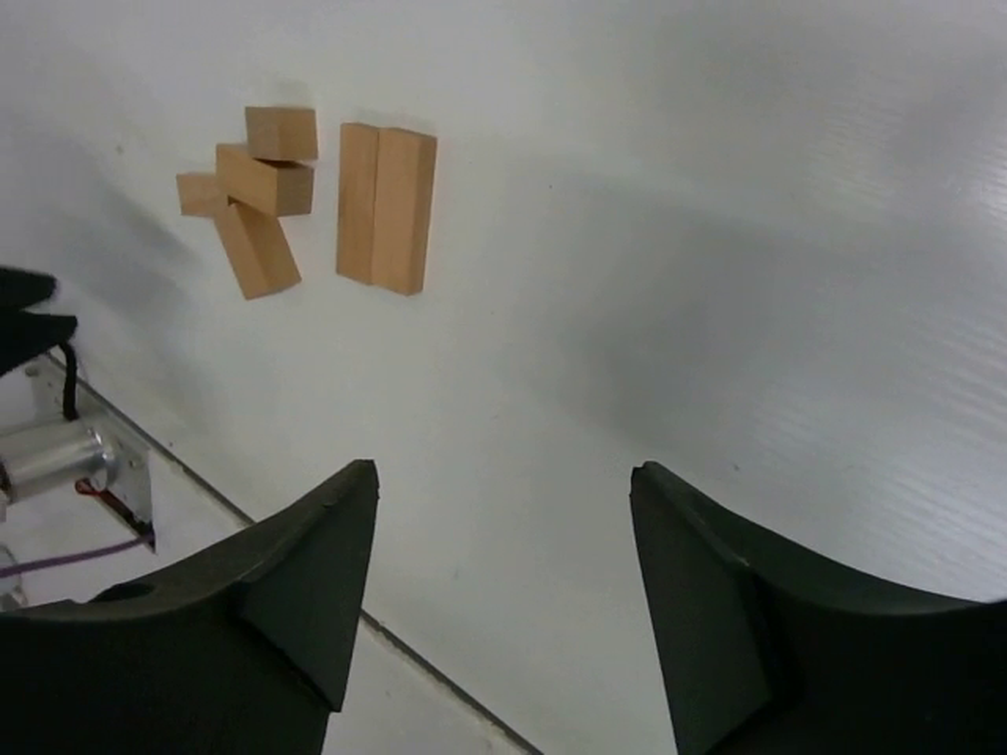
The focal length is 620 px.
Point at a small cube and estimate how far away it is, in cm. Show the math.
Position in the image: (200, 195)
Endpoints: (201, 173), (201, 216)
Size in pixels = 216 − 173 = 43 px
Real size ≈ 2.5 cm
Depth = focal length × real size ÷ size in pixels = 620 × 2.5 ÷ 43 = 36.0 cm
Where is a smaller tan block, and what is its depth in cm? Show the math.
Position in the image: (254, 239)
Endpoints: (239, 204), (274, 291)
Size in pixels = √((274 − 239)² + (291 − 204)²) = 94 px
Real size ≈ 5.1 cm
Depth = focal length × real size ÷ size in pixels = 620 × 5.1 ÷ 94 = 33.6 cm
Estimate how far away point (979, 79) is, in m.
0.178
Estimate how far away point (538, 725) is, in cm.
36.7
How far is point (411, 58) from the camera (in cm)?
27.7
